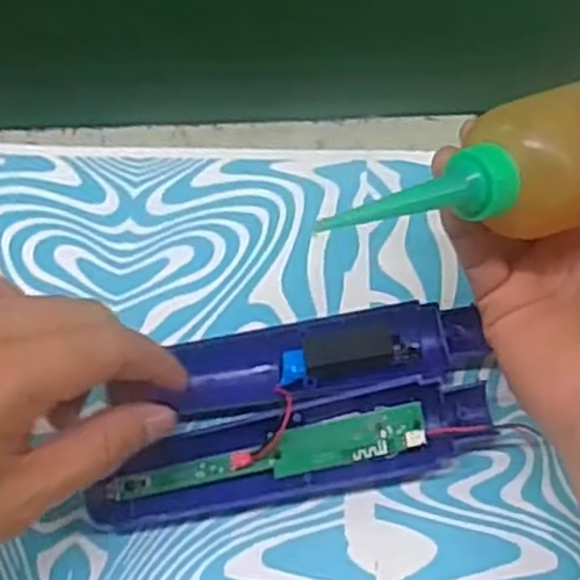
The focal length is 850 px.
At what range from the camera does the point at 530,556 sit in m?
0.363

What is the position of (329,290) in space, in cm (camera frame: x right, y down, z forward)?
(2.1, 0.0, 43.1)

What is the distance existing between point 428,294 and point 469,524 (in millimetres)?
114

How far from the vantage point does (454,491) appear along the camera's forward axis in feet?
1.244

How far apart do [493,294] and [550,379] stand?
0.054m

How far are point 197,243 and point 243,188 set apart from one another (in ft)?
0.138

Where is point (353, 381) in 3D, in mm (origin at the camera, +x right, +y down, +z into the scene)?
(30, 41, 388)

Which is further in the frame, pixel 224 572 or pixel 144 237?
pixel 144 237

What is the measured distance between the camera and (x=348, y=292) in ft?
1.407

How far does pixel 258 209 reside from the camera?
0.459 m

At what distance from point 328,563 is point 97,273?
18.2 cm

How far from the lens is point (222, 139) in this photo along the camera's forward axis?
48.5 cm

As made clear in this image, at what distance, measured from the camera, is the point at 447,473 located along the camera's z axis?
383mm

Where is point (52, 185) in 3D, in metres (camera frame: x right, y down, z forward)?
(-0.125, -0.057, 0.468)

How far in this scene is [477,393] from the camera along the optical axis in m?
0.383

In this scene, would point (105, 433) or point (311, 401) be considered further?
point (311, 401)

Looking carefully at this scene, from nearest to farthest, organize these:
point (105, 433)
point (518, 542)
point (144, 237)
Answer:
point (105, 433), point (518, 542), point (144, 237)

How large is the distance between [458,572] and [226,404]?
0.126 metres

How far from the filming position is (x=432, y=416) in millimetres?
384

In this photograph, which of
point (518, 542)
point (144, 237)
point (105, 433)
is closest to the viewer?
point (105, 433)

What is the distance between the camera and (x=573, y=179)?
0.334m

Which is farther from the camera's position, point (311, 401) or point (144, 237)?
point (144, 237)

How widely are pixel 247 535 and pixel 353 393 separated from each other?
0.245ft
